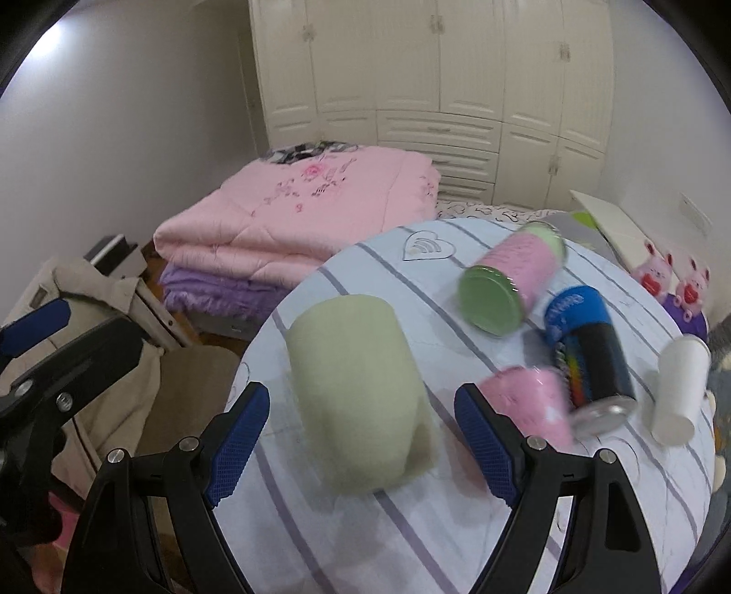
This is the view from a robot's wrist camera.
Q: Determine the physical width of the green cup. Answer in mm.
A: Maybe 72 millimetres.
Q: Estimate the true distance between the striped counter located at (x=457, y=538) and the green cup located at (x=357, y=389). Answer in mm.
A: roughly 115 millimetres
